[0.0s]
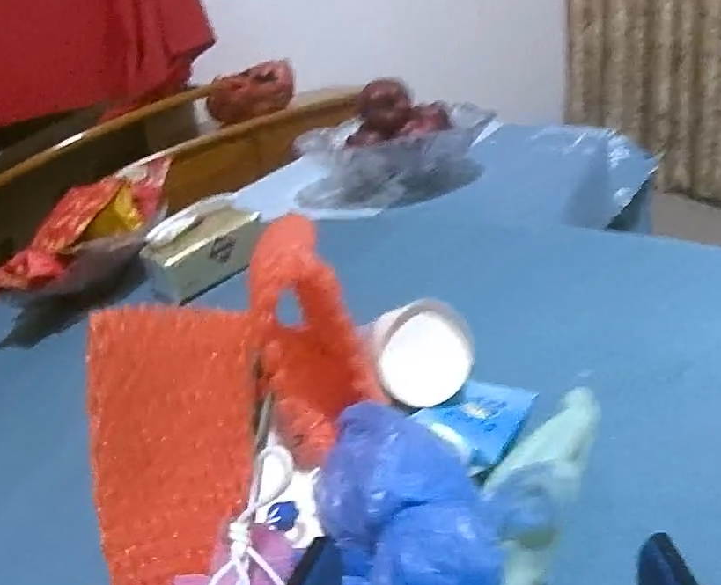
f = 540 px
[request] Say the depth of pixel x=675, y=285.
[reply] 36.2cm
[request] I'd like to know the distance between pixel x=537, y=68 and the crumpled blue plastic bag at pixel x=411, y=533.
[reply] 251.5cm
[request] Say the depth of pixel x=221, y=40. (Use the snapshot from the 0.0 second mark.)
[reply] 158.8cm
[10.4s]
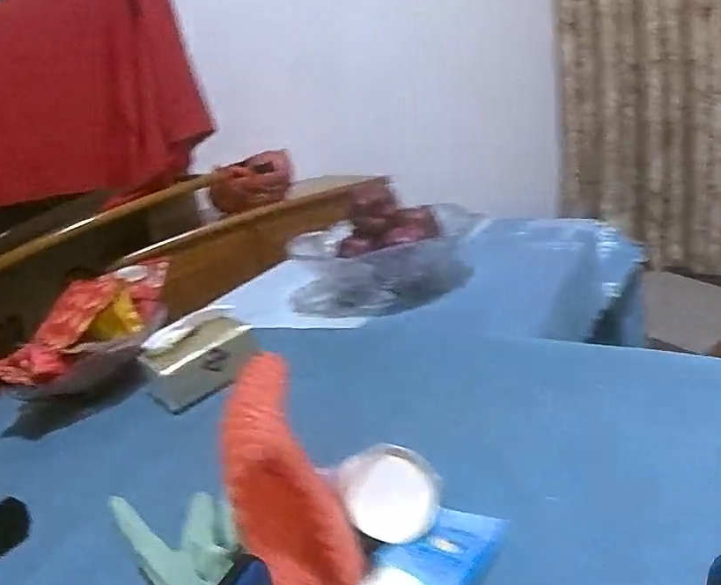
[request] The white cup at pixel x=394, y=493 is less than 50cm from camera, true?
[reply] yes
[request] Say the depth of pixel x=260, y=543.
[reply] 19.6cm
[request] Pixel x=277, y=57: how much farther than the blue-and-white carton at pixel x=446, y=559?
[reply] 149.8cm
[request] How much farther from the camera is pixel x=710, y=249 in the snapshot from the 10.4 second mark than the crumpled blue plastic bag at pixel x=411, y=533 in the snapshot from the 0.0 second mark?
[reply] 176.0cm
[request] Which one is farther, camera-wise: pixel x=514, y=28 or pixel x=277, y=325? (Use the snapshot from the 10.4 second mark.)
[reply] pixel x=514, y=28
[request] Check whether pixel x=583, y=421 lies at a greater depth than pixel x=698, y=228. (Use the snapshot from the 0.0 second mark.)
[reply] no
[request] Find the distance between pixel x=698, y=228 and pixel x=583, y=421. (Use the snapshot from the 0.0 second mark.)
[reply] 183.2cm
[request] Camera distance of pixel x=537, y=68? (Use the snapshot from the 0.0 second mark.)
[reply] 225.7cm
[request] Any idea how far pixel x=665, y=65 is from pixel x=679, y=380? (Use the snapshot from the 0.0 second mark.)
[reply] 215.5cm
